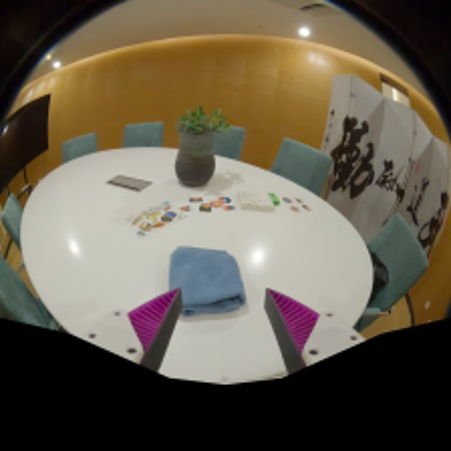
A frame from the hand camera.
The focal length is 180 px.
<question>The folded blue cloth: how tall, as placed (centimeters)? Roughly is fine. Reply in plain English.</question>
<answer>Its top is 6 cm up.</answer>
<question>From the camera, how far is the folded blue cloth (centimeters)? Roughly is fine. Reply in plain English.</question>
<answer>Depth: 39 cm.</answer>
